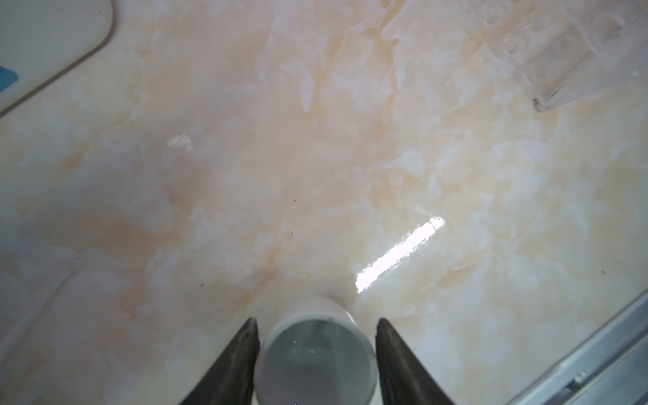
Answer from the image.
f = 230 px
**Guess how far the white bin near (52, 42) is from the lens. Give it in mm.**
Looks like 111 millimetres.

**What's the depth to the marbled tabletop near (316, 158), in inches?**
Looks like 4.7 inches.

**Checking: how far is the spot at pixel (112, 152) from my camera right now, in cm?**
Depth: 11.6 centimetres.

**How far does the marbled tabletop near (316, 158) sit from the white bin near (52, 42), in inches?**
About 5.5 inches apart.

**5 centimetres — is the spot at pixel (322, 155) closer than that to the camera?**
no

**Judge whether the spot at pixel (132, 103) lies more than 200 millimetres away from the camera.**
no

